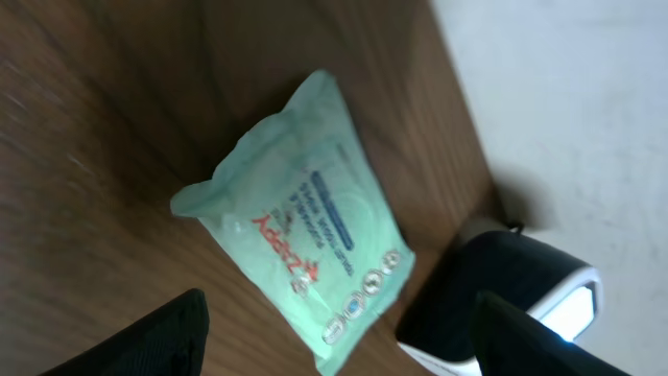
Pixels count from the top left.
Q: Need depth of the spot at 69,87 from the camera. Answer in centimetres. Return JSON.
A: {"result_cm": 10.1}
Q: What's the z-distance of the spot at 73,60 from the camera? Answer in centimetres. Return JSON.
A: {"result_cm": 10.1}
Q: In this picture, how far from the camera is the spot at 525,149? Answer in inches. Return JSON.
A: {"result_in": 9.7}
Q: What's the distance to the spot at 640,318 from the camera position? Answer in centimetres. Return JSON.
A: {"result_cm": 32.3}
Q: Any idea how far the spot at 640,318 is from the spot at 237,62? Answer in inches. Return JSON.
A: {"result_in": 16.5}
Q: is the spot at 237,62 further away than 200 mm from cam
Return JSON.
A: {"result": false}
